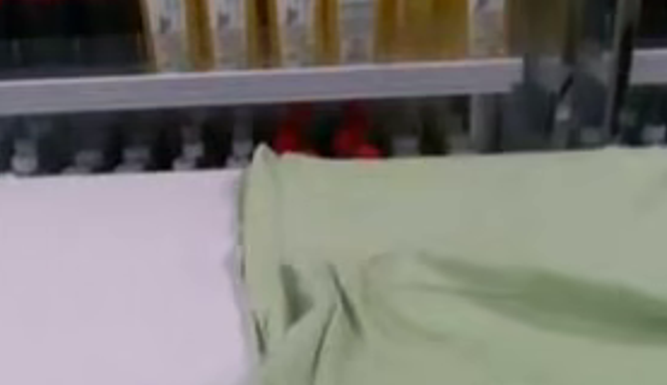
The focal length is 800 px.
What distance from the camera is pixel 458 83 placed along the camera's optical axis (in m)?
0.925

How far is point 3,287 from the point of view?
13.62 inches

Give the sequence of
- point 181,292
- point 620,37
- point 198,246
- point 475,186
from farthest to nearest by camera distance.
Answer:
point 620,37 → point 475,186 → point 198,246 → point 181,292

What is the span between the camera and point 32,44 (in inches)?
35.59

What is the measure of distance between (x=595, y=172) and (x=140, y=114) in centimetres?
84.0

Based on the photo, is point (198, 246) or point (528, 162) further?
point (528, 162)

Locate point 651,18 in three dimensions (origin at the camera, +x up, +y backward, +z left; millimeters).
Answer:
(200, -950, -363)

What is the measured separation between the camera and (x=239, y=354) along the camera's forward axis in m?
0.302

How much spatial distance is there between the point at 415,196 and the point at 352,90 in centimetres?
51.4

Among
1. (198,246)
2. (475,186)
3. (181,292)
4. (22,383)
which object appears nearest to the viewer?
(22,383)

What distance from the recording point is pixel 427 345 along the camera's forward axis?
304mm

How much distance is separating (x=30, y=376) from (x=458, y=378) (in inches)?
6.24

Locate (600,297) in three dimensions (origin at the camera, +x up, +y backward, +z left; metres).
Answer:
(-0.042, -0.326, -0.106)

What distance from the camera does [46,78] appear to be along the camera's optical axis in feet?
2.945

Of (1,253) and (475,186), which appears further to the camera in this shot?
(475,186)

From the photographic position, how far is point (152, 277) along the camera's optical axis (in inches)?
13.94

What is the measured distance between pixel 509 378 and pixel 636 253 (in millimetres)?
118

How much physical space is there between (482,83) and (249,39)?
0.891 feet

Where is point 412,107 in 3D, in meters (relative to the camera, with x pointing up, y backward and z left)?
(0.122, -1.164, -0.111)

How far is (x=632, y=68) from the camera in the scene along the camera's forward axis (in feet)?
3.073

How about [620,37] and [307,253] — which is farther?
[620,37]

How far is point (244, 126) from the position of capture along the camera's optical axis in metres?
1.136

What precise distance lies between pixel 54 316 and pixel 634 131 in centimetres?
98.8
